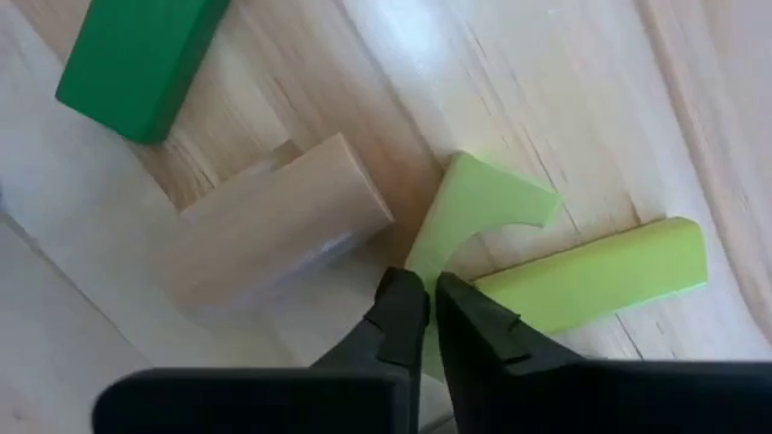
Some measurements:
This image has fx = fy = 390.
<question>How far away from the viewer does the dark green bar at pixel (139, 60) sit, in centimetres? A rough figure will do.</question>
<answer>10 centimetres</answer>
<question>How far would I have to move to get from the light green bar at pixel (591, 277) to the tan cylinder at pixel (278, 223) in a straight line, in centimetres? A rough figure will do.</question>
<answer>9 centimetres</answer>
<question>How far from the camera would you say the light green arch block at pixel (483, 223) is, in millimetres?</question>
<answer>109 millimetres</answer>
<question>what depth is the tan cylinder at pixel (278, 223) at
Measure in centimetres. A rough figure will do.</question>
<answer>10 centimetres</answer>
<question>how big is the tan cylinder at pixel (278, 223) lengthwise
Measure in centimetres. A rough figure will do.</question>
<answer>6 centimetres</answer>
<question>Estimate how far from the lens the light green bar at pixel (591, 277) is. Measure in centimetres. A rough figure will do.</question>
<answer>12 centimetres</answer>
